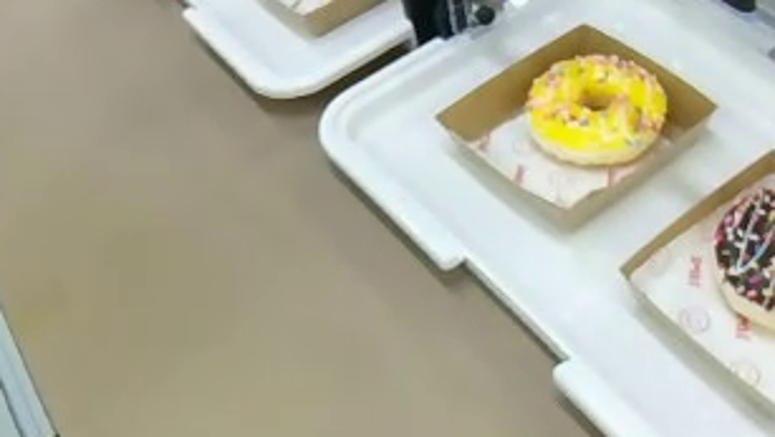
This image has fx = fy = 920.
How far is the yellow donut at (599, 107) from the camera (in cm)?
61.1
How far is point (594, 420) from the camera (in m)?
0.472
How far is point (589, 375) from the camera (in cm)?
48.2
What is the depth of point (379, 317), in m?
0.565
